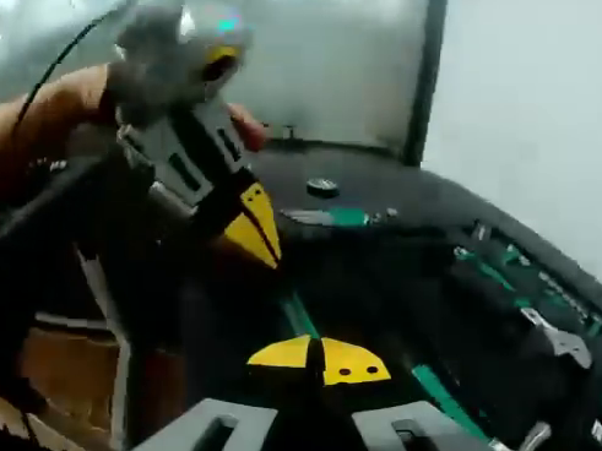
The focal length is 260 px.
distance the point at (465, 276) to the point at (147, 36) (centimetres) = 29.7
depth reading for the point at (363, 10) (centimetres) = 57.6
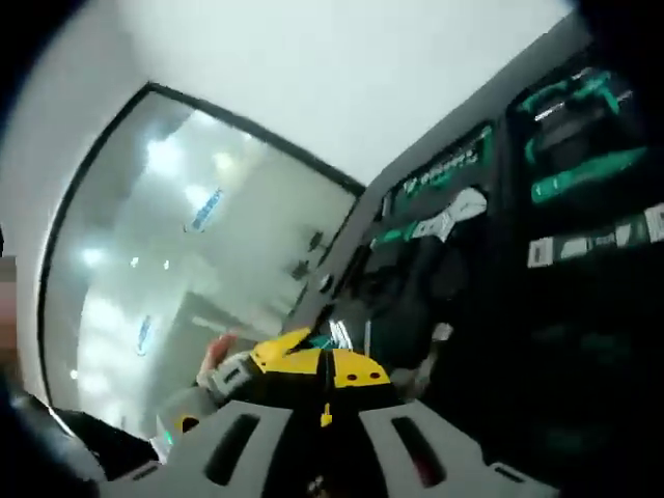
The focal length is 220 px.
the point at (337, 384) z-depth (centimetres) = 7.4
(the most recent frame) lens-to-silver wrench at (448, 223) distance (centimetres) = 17.5
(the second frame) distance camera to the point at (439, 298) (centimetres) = 14.0
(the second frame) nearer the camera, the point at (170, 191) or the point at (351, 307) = point at (351, 307)
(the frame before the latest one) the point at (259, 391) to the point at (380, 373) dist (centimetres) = 4.1
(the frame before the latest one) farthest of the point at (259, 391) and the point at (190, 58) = point at (190, 58)
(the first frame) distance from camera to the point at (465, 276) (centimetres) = 21.0
